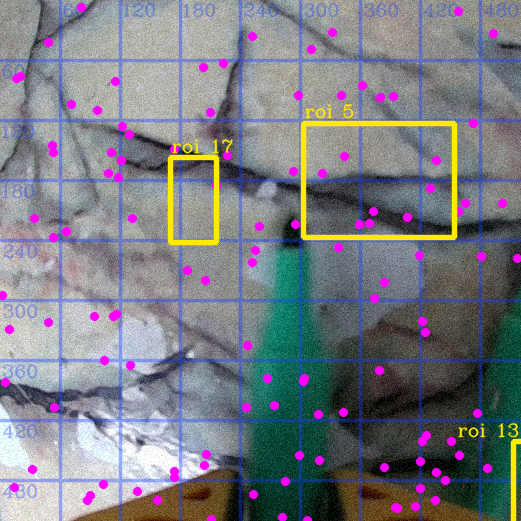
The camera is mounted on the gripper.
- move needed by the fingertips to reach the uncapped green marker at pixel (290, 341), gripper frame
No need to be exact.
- Left by 0cm, up by 2cm, forward by 1cm.
